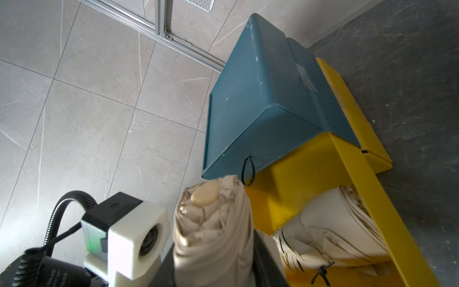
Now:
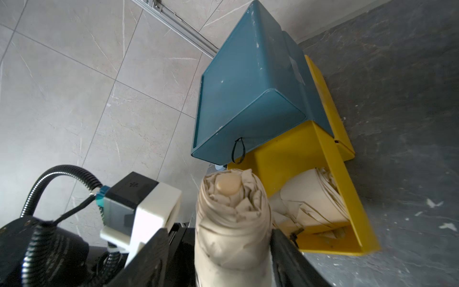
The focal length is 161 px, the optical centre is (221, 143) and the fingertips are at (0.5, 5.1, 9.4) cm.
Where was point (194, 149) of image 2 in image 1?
[204, 171]
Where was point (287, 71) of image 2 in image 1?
[293, 80]
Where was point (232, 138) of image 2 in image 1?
[241, 157]
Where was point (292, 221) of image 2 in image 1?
[317, 252]
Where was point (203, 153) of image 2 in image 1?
[213, 175]
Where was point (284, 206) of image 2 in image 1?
[306, 233]
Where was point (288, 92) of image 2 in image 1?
[293, 105]
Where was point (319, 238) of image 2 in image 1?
[358, 274]
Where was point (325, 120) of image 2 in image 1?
[347, 127]
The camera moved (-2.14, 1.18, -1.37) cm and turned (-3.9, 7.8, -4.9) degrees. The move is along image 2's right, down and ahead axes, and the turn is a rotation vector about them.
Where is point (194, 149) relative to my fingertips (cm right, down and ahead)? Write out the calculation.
Match in image 1: (204, 171)
Lens distortion: small
With the camera's turn undone = (204, 171) rotated by (3.9, -7.8, 4.9) degrees = (180, 158)
Parallax in x = 180 - 194 = -14 px
Pixels from centre = 180 - 221 = -41 px
Depth = (focal length * move right - pixels from centre * move ahead) / parallax = (161 * (-2.14) - (-41) * (-1.37)) / (-14) = (-344.54 - 56.17) / (-14) = -400.71 / (-14) = 28.6 cm
Right of the camera = (x - centre x) * depth / focal length = (194 - 221) * 28.6 / 161 = -4.8 cm
Down from the camera = (y - centre y) * depth / focal length = (149 - 143) * 28.6 / 161 = 1.1 cm
From the fingertips = (right, down, depth) - fingertips = (-4.8, 1.1, 28.6) - (0.5, 5.1, 9.4) = (-5.3, -4.0, 19.2) cm
Is that point where the fingertips would close? no
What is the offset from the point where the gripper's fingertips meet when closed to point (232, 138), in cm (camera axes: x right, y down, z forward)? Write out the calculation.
Match in image 1: (241, 157)
Lens distortion: small
With the camera's turn undone = (241, 157) rotated by (3.9, -7.8, 4.9) degrees = (218, 147)
Parallax in x = 218 - 232 = -14 px
Pixels from centre = 218 - 221 = -3 px
Depth = (focal length * move right - pixels from centre * move ahead) / parallax = (161 * (-2.14) - (-3) * (-1.37)) / (-14) = (-344.54 - 4.11) / (-14) = -348.65 / (-14) = 24.9 cm
Right of the camera = (x - centre x) * depth / focal length = (232 - 221) * 24.9 / 161 = 1.7 cm
Down from the camera = (y - centre y) * depth / focal length = (138 - 143) * 24.9 / 161 = -0.8 cm
From the fingertips = (right, down, depth) - fingertips = (1.7, -0.8, 24.9) - (0.5, 5.1, 9.4) = (1.2, -5.9, 15.5) cm
Is that point where the fingertips would close? no
